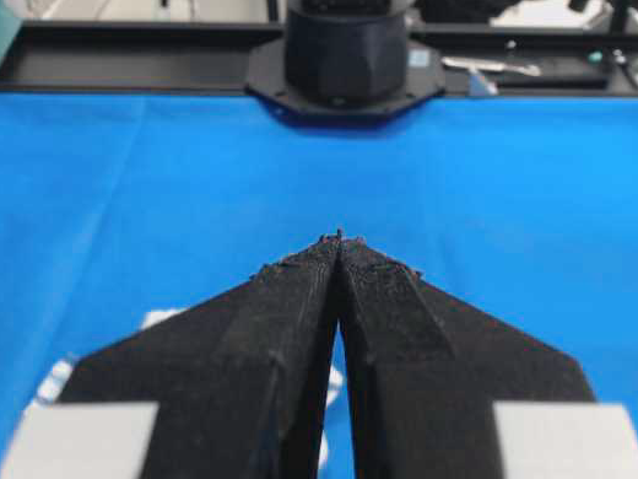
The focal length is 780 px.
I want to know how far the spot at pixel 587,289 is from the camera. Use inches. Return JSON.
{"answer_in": 4.9}
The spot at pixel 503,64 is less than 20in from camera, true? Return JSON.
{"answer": false}
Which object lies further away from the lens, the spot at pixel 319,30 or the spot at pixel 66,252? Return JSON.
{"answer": "spot at pixel 319,30"}
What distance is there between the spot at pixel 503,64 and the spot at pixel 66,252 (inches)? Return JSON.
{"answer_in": 22.0}
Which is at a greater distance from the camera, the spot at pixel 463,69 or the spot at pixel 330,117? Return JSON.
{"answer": "spot at pixel 463,69"}
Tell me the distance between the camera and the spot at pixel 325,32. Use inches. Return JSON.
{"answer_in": 29.5}
